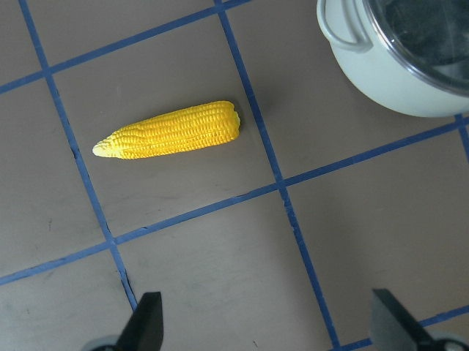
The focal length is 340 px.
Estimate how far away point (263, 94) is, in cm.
43.4
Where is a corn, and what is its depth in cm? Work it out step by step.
Location: (207, 124)
Opposite edges: (92, 151), (238, 118)
Size in the image = √((238 - 92)² + (151 - 118)²) = 150 px
Actual size ≈ 18.5 cm
Depth = focal length × actual size / size in the image = 340 × 18.5 / 150 = 41.9 cm
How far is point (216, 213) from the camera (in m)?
0.447
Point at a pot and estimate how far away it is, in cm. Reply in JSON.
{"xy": [401, 50], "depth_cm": 29.4}
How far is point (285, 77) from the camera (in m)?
0.431
